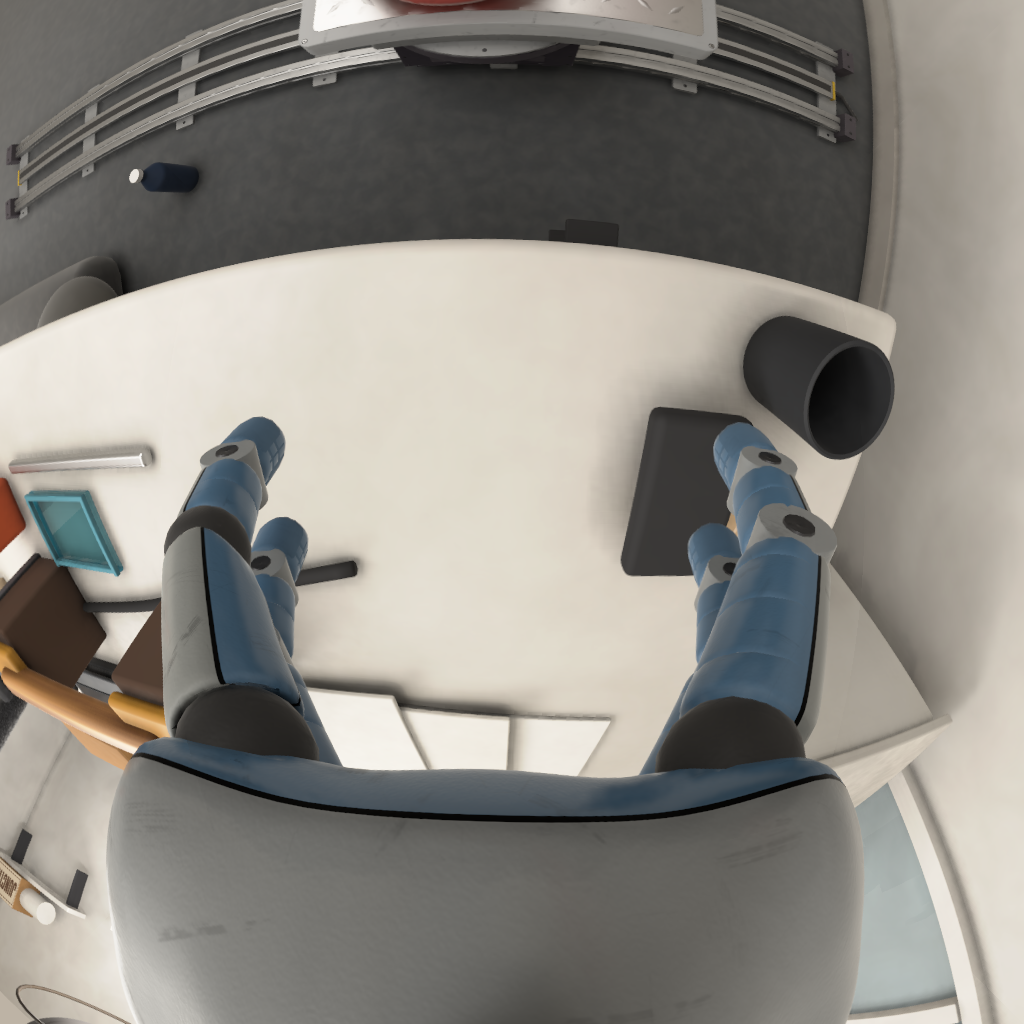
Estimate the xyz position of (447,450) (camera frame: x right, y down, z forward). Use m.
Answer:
(-0.051, -0.049, 0.351)

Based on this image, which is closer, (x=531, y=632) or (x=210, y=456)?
(x=210, y=456)

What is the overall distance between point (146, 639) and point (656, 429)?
0.51m

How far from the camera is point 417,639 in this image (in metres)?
0.47

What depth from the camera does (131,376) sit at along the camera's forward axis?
0.30 metres

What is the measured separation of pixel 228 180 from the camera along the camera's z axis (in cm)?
74.1

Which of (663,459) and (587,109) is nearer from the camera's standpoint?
(663,459)

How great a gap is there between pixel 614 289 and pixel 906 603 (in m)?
1.11

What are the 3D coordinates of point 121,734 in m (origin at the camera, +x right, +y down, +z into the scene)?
(-0.403, 0.230, 0.297)

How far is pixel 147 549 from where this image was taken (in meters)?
0.41

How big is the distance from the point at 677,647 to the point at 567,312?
15.30 inches

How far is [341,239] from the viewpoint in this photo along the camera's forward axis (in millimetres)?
863

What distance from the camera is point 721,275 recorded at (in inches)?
10.78

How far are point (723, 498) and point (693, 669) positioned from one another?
0.30 meters

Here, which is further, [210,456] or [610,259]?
[610,259]

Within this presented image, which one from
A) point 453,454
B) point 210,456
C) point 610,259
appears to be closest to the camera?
point 210,456

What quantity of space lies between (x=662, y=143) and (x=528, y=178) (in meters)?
0.33

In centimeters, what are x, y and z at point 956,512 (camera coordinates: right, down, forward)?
(98.7, 0.1, 64.7)

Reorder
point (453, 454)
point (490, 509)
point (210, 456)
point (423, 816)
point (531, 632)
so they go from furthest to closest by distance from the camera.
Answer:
point (531, 632), point (490, 509), point (453, 454), point (210, 456), point (423, 816)

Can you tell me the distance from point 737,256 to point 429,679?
1115 mm

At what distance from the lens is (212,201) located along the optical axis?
0.76 meters

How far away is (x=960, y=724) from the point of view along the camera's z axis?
1.783 ft

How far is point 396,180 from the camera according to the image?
0.79 meters
